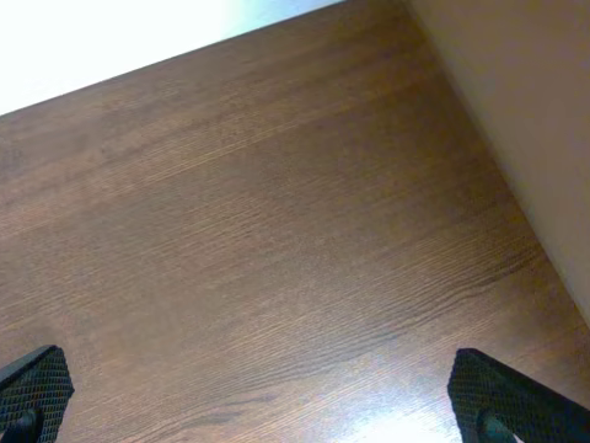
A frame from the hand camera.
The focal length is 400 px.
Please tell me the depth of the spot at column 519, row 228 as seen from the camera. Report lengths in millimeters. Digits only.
517
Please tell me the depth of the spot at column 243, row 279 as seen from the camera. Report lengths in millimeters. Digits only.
447
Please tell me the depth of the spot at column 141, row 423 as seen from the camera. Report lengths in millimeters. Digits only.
396
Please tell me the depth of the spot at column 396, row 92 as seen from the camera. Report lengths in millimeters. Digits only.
533
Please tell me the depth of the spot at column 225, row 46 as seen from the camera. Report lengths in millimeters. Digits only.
508
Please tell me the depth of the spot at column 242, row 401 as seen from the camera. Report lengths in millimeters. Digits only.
418
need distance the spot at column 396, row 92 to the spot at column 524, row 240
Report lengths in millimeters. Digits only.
242
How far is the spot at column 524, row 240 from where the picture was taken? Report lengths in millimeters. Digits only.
514
